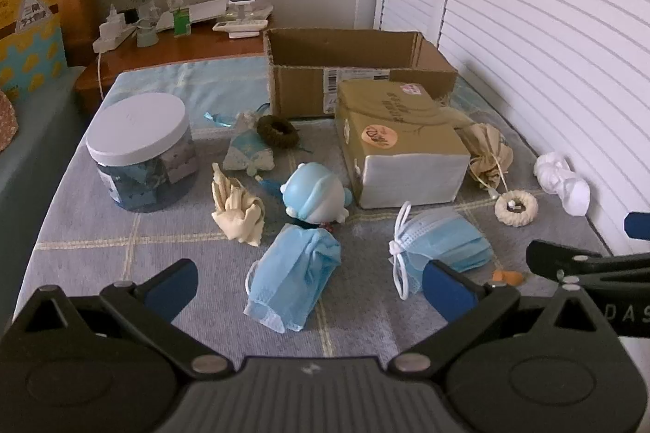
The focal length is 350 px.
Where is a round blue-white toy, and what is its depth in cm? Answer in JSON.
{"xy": [315, 196], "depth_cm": 25.6}
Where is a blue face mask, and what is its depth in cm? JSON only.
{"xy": [292, 274], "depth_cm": 21.1}
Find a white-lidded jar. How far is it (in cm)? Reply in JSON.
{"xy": [138, 140], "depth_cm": 25.3}
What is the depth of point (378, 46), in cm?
47.2
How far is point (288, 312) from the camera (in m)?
0.201
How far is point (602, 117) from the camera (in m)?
0.269
